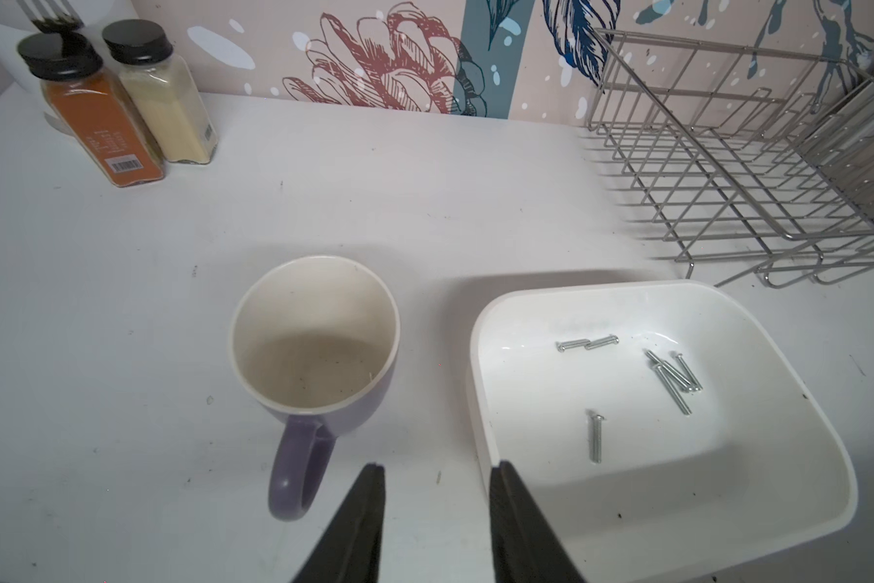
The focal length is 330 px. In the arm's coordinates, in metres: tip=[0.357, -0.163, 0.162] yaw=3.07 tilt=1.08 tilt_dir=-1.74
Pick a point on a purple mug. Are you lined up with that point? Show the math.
Purple mug: pixel (315, 321)
Going straight down, the gripper lands at: (401, 505)
Gap right in the image ≈ -0.066 m
Gap up in the image ≈ 0.097 m
Image right, in the arm's axes = (cos(yaw), sin(yaw)) = (cos(3.07), sin(3.07)) = (-0.997, 0.072)
Image up, in the arm's axes = (-sin(yaw), cos(yaw)) = (-0.072, -0.997)
Move = gap right × image right + gap up × image up = -0.066 × (-0.997, 0.072) + 0.097 × (-0.072, -0.997) = (0.059, -0.101) m
Target = tip + move = (0.357, -0.163) + (0.059, -0.101) = (0.416, -0.264) m
Distance to move = √(0.059² + (-0.101)²) = 0.117 m
Lined up (within 0.02 m)? 0.117 ≥ 0.02, so no
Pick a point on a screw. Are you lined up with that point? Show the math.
Screw: pixel (697, 386)
Going straight down, the gripper lands at: (401, 505)
Gap right in the image ≈ 0.259 m
Gap up in the image ≈ 0.085 m
Image right, in the arm's axes = (cos(yaw), sin(yaw)) = (cos(3.07), sin(3.07)) = (-0.997, 0.072)
Image up, in the arm's axes = (-sin(yaw), cos(yaw)) = (-0.072, -0.997)
Move = gap right × image right + gap up × image up = 0.259 × (-0.997, 0.072) + 0.085 × (-0.072, -0.997) = (-0.264, -0.066) m
Target = tip + move = (0.357, -0.163) + (-0.264, -0.066) = (0.093, -0.229) m
Distance to move = √((-0.264)² + (-0.066)²) = 0.272 m
Lined up (within 0.02 m)? 0.272 ≥ 0.02, so no
